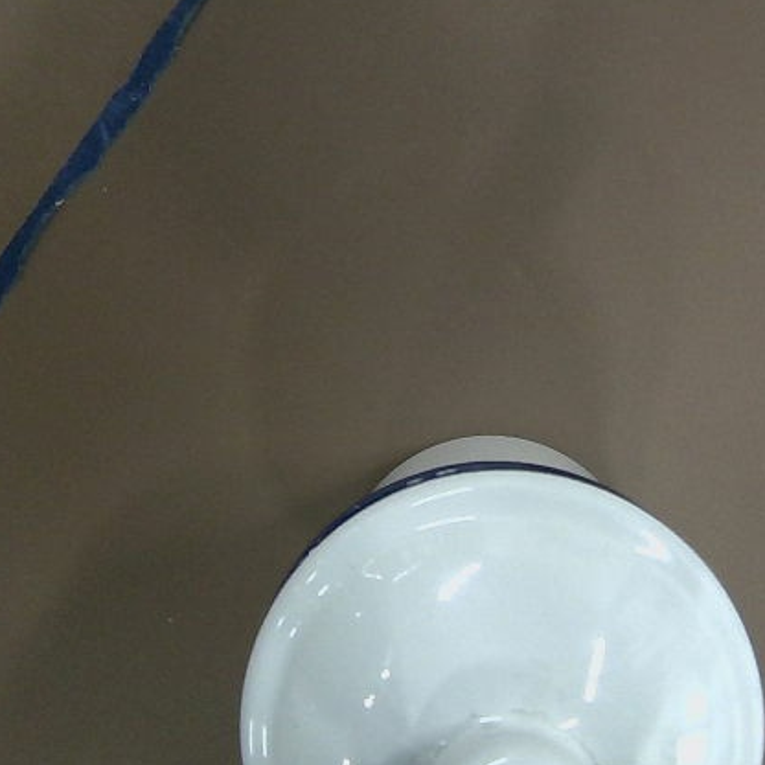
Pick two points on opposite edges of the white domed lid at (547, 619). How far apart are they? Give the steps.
True size ≈ 9.9 cm
Endpoints: (265, 619), (740, 619)
Size in the image = 740 - 265 = 475 px
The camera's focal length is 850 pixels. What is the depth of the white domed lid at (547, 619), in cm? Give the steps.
Distance from the camera = focal length × true size / size in the image = 850 × 9.9 / 475 = 17.7 cm
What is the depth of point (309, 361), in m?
0.286
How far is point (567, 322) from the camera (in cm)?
28.3
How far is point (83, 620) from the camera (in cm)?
29.3
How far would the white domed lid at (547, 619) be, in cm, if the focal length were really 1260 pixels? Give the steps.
Distance from the camera = focal length × true size / size in the image = 1260 × 9.9 / 475 = 26.3 cm
